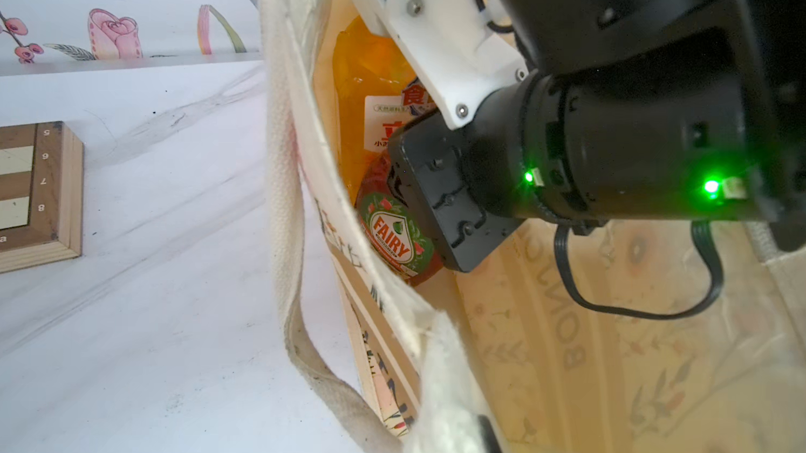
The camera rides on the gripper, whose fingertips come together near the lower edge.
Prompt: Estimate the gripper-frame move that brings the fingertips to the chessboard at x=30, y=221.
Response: 34.0 cm to the left / 3.6 cm down / 20.0 cm forward.

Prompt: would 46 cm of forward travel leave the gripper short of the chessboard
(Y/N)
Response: N.

